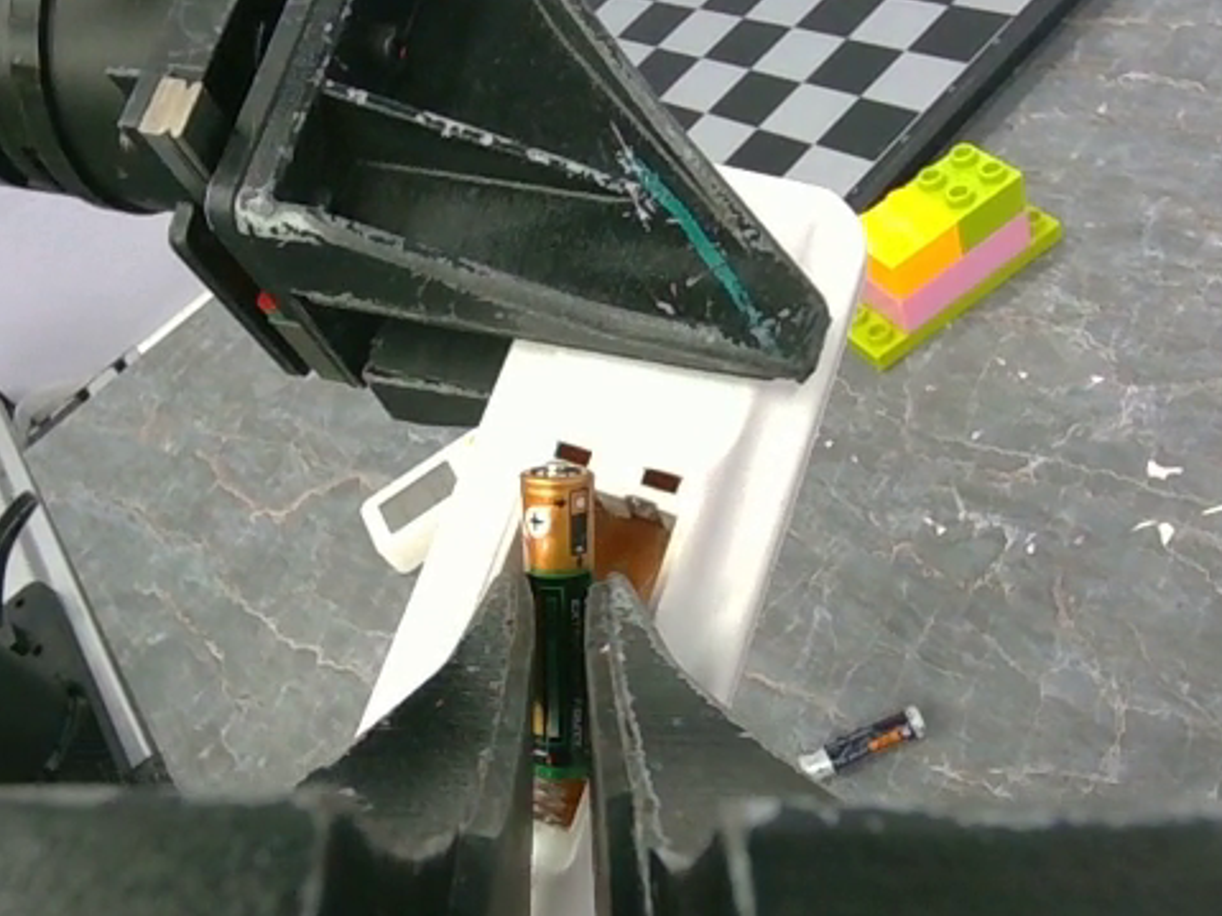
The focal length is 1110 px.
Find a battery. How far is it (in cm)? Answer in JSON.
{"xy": [554, 486], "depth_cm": 14.3}
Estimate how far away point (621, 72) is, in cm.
16.7
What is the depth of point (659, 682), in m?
0.104
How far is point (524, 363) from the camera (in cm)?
16.8
